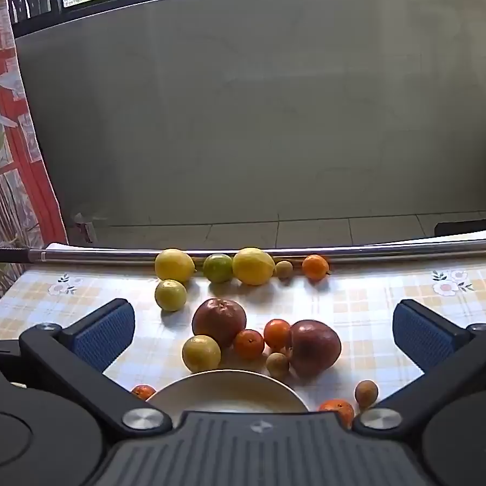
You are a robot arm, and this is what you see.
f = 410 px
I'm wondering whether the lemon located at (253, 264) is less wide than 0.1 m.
yep

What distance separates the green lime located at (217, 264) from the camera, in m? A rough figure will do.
0.61 m, roughly.

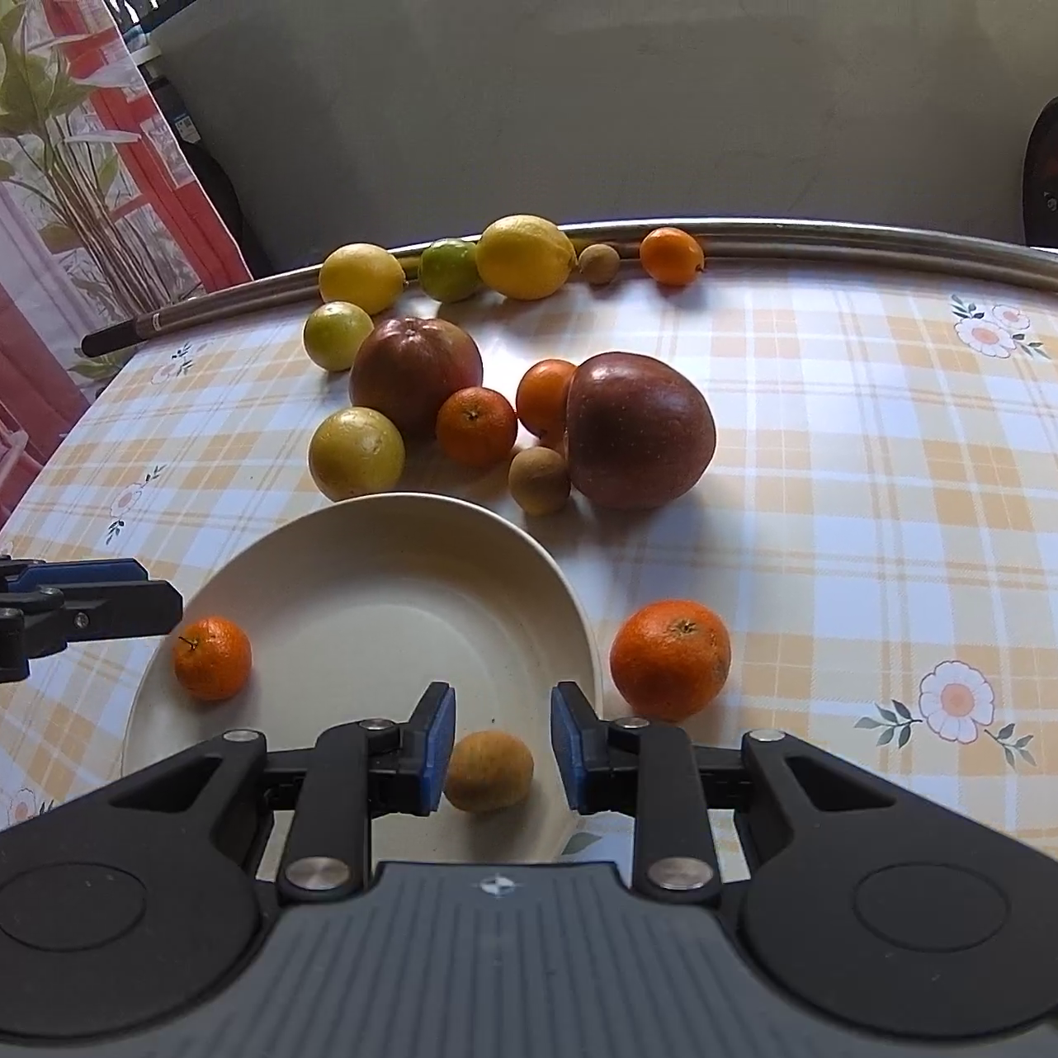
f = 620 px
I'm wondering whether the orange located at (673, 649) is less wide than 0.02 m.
nope

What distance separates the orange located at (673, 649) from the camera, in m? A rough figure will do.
0.18 m, roughly.

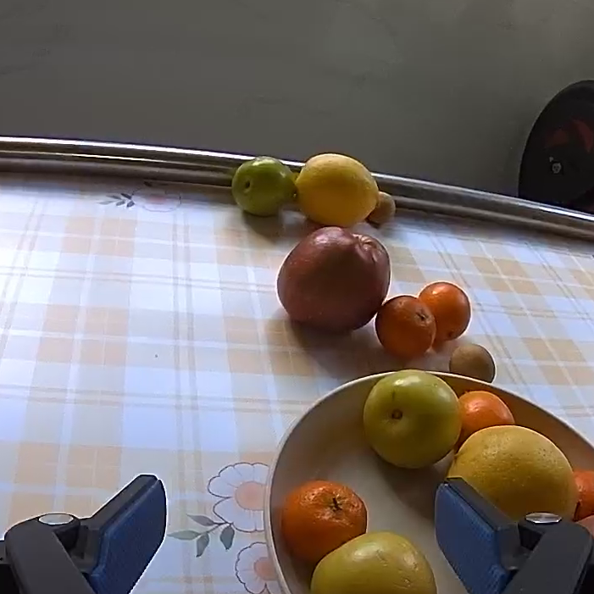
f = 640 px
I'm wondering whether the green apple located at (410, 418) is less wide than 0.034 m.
nope

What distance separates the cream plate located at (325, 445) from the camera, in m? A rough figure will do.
0.30 m, roughly.

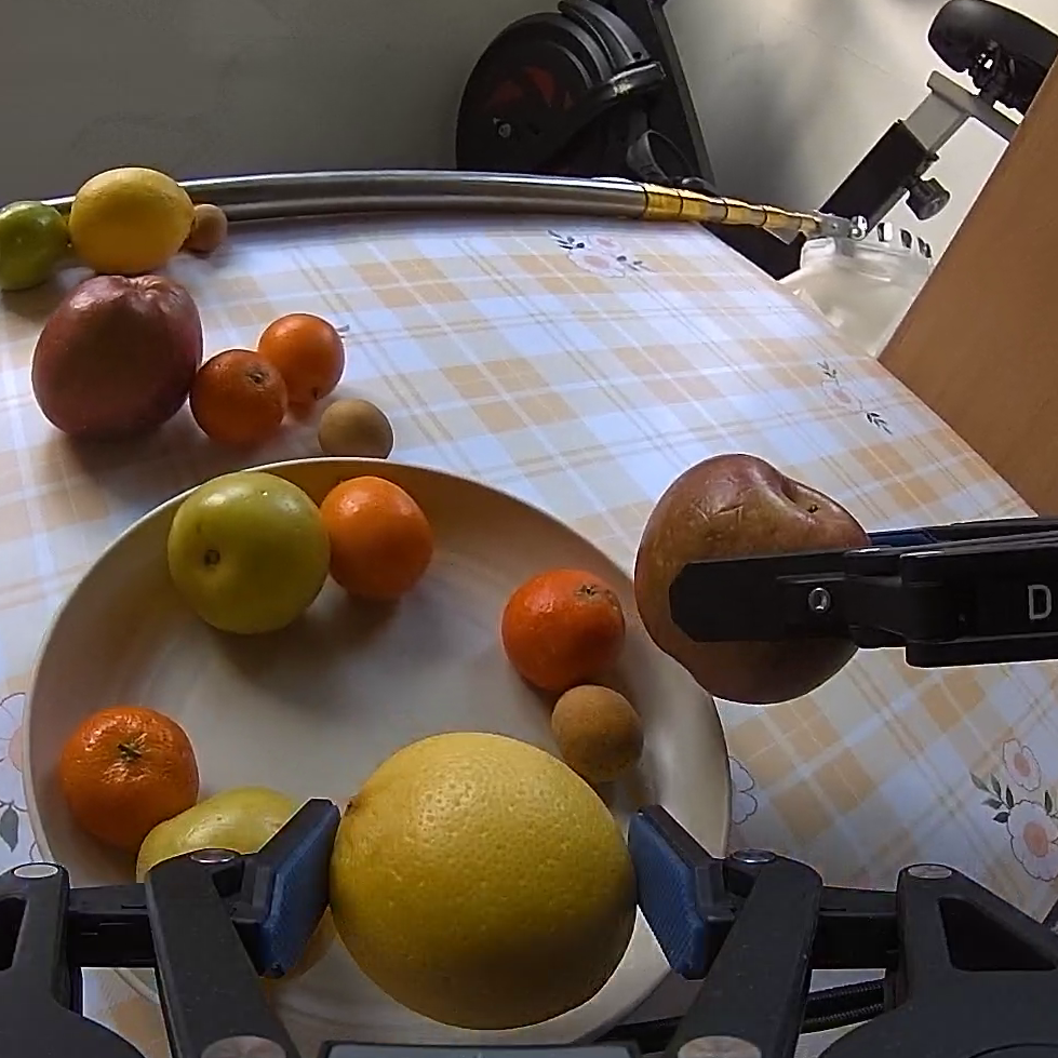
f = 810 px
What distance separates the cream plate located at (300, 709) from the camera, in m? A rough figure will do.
0.23 m, roughly.

